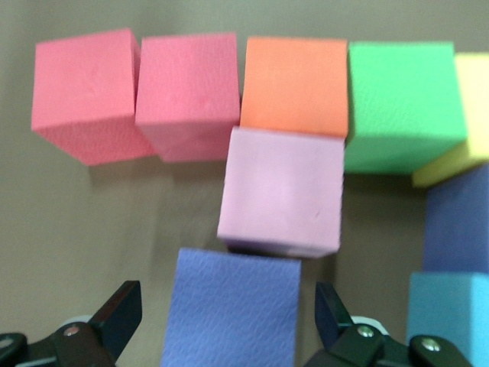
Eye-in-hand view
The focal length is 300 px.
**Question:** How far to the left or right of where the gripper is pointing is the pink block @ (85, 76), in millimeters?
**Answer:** left by 86

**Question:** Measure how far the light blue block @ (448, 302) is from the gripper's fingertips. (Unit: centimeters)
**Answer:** 11.6

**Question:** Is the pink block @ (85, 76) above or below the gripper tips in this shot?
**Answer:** above

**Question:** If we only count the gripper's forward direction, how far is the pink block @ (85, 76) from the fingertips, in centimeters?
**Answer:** 2.3

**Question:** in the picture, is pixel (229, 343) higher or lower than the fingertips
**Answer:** lower

